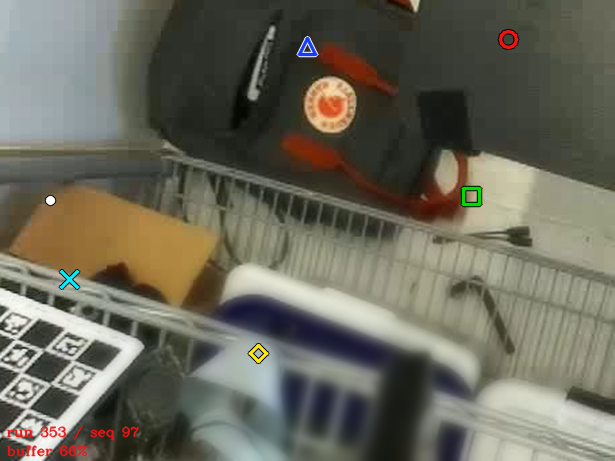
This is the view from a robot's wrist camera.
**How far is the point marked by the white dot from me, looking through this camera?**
4.1 feet

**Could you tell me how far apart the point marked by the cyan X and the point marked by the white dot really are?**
1.9 feet

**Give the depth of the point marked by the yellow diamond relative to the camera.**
2.0 feet

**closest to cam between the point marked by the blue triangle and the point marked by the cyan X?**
the point marked by the cyan X

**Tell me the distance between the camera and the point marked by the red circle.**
1.6 feet

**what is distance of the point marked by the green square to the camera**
4.3 feet

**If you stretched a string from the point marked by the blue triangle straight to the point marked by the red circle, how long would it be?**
2.6 feet

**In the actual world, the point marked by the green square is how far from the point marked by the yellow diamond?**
2.4 feet

